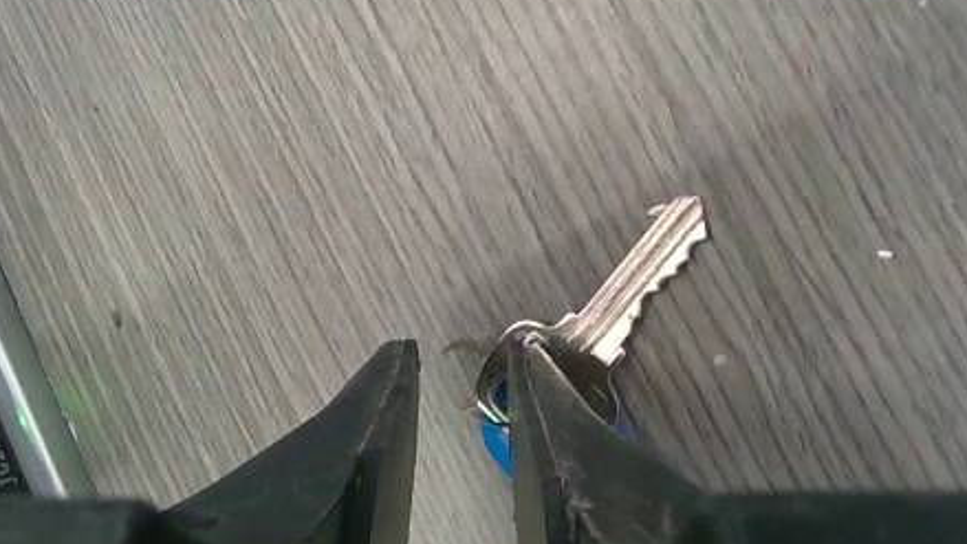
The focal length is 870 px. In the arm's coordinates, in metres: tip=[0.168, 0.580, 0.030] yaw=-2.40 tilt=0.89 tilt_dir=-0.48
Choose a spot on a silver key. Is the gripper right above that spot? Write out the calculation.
Silver key: at (584, 342)
Spot straight below the gripper: (484, 352)
Gap right in the picture ≈ 0.020 m
Gap up in the picture ≈ 0.004 m
Picture right, in the arm's axes = (cos(yaw), sin(yaw)) = (cos(-2.40), sin(-2.40)) = (-0.737, -0.675)
Picture up, in the arm's axes = (-sin(yaw), cos(yaw)) = (0.675, -0.737)
Move = gap right × picture right + gap up × picture up = 0.020 × (-0.737, -0.675) + 0.004 × (0.675, -0.737) = (-0.012, -0.016) m
New position = tip + move = (0.168, 0.580) + (-0.012, -0.016) = (0.156, 0.564) m
Distance to move = √((-0.012)² + (-0.016)²) = 0.02000 m
Lined up (within 0.02 m)? 0.02000 ≥ 0.02, so no
